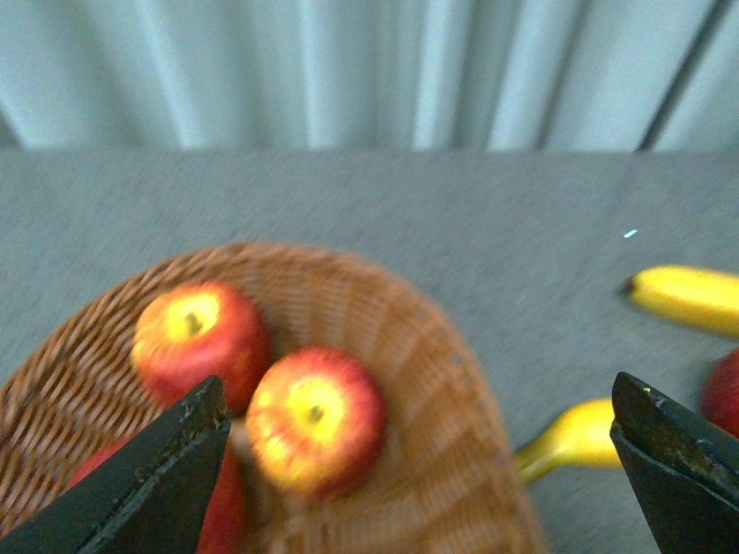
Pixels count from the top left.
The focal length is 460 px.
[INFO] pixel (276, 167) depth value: 45.9 centimeters
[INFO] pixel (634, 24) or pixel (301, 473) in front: pixel (301, 473)
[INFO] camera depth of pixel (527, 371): 30.7 centimeters
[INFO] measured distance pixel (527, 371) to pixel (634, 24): 33.1 centimeters
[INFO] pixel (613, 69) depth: 43.7 centimeters
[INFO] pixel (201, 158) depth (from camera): 46.6 centimeters
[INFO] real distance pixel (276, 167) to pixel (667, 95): 39.7 centimeters
